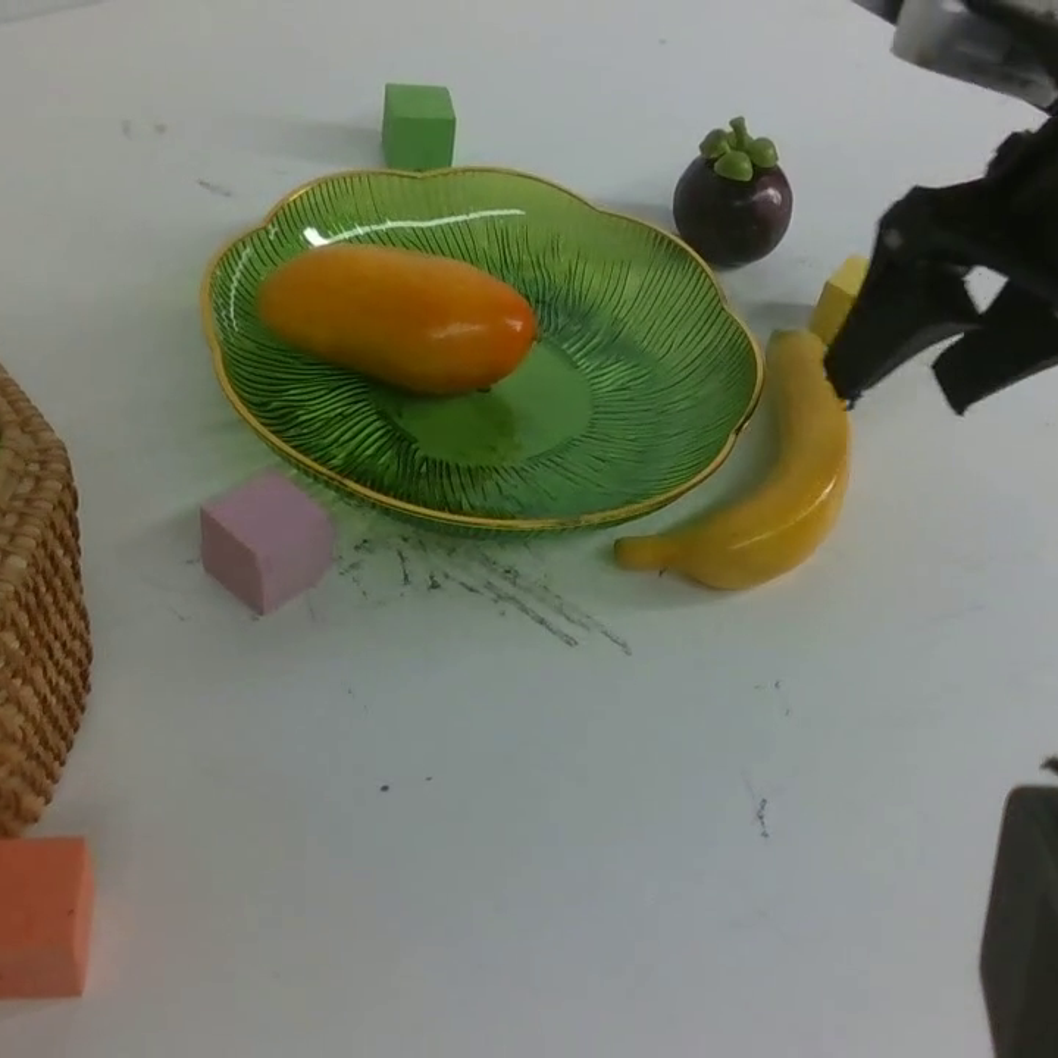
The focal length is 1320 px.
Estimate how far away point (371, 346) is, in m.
0.570
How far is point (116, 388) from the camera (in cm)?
58.5
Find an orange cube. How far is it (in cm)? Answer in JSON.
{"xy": [18, 923], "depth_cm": 37.5}
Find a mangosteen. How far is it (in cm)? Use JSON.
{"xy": [731, 188], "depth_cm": 68.5}
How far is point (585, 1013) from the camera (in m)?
0.431
